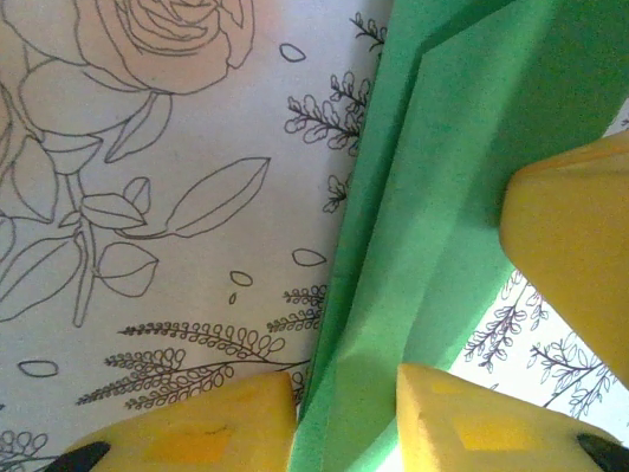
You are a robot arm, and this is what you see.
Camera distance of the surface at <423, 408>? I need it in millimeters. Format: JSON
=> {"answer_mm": 72}
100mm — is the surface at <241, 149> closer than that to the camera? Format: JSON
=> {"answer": true}
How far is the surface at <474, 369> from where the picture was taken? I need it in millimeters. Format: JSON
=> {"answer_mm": 114}
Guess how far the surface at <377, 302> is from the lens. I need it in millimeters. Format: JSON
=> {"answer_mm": 93}
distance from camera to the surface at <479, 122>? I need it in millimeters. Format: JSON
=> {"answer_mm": 87}
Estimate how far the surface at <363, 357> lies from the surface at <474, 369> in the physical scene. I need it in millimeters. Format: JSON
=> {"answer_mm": 35}
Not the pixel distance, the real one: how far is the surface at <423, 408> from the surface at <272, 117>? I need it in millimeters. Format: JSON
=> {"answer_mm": 54}
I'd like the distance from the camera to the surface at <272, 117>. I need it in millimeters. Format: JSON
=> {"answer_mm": 79}
